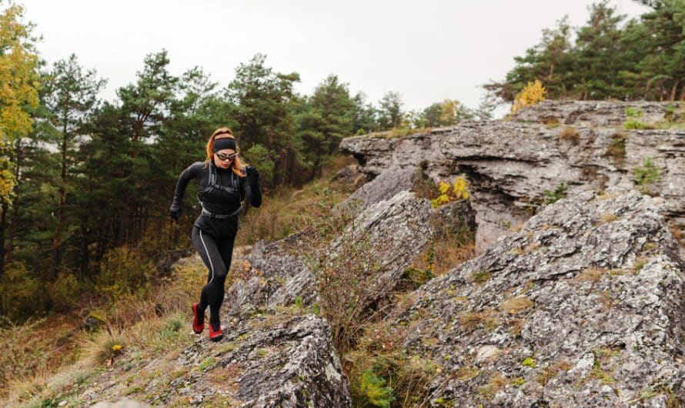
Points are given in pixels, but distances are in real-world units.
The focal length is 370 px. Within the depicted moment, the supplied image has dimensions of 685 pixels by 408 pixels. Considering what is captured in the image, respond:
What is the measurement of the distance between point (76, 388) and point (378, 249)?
3.71 metres

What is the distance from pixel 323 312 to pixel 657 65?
2370cm

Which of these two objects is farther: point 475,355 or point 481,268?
point 481,268

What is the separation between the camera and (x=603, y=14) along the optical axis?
86.3ft

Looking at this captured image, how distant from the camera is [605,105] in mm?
11508

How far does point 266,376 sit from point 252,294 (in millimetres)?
3582

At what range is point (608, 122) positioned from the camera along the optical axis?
440 inches

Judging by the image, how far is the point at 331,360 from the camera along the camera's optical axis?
3.14 metres

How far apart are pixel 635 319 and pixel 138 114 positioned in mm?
21050

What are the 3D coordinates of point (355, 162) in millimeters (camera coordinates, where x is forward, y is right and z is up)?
(30203, 1030, 3402)

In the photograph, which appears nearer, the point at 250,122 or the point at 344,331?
the point at 344,331

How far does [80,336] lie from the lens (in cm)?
874

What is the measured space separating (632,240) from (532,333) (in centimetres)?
179

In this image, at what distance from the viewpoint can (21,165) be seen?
16594mm

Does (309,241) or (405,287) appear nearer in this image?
(309,241)

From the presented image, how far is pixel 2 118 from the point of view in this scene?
36.9 ft

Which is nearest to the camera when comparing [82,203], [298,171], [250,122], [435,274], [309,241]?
[309,241]

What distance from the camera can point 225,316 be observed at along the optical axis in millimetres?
4812

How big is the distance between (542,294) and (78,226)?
21.7m

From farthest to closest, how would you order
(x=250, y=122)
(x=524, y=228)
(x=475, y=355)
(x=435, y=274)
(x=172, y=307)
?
(x=250, y=122) → (x=172, y=307) → (x=435, y=274) → (x=524, y=228) → (x=475, y=355)

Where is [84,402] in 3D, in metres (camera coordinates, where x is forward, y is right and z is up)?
(3.54, -2.46, -1.89)

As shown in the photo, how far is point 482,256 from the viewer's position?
17.6ft

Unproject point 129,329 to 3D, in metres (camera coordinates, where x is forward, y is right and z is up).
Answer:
(6.23, -3.56, -2.11)
